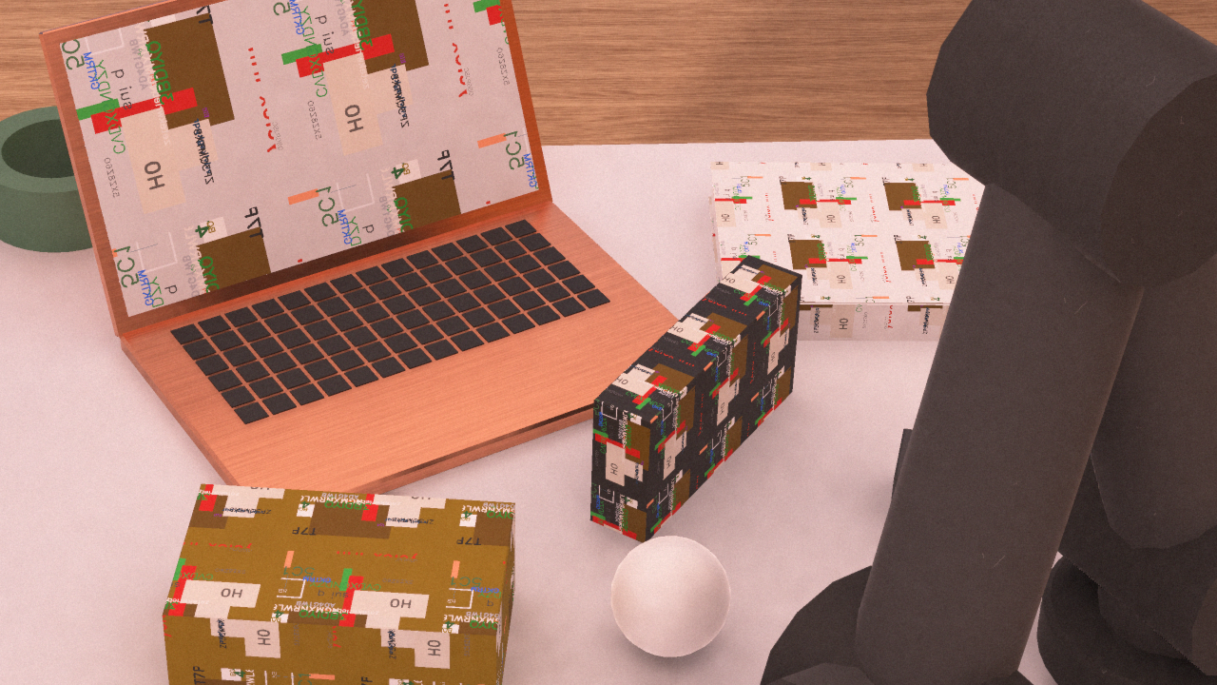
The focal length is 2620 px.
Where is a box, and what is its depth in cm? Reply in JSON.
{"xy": [693, 398], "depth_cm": 153.0}
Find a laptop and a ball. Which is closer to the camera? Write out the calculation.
Laptop: at (338, 235), depth ≈ 174.1 cm
Ball: at (670, 596), depth ≈ 142.3 cm
Compare the depths: 142.3 < 174.1
Closer: ball
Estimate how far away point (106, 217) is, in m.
1.661
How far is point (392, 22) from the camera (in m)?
1.739
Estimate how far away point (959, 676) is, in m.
1.282
